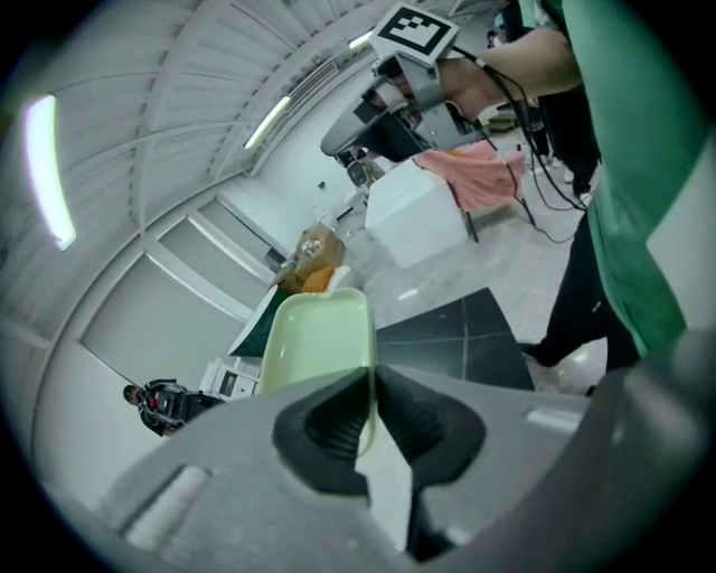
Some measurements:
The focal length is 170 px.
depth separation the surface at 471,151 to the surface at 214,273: 4 ft
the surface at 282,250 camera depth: 12 ft
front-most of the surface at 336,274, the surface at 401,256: the surface at 401,256
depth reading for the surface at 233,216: 10 ft
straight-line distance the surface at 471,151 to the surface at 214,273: 13 ft
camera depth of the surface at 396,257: 5 ft
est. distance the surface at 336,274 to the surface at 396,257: 3 ft
